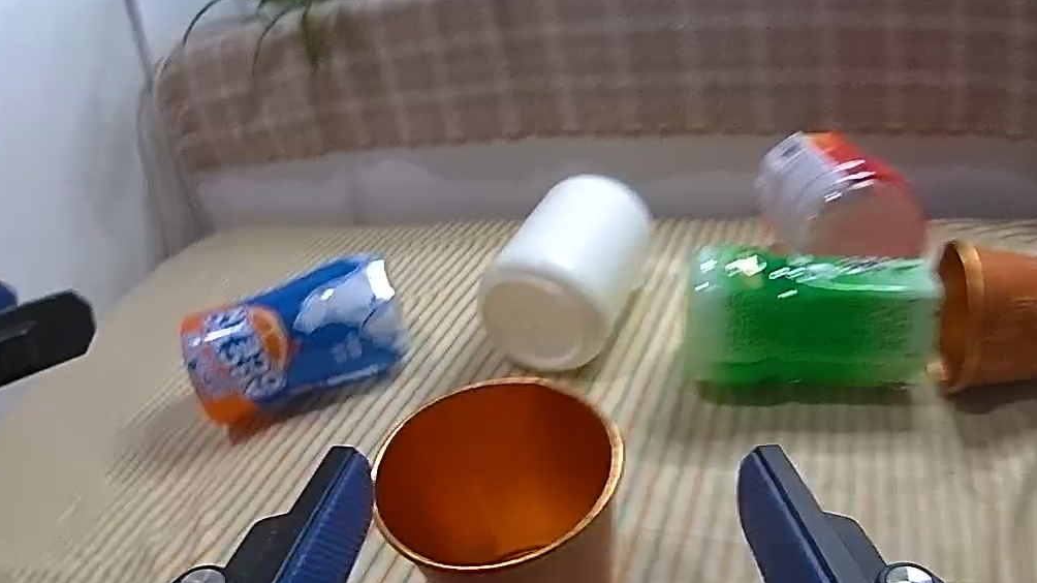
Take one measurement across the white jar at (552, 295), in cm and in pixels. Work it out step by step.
True span ≈ 11.6 cm
Edges: (517, 365), (612, 179)
Apparent span = √((612 - 517)² + (365 - 179)²) = 209 px
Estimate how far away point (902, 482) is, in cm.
22.8
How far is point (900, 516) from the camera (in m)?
0.21
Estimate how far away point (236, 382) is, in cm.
30.2
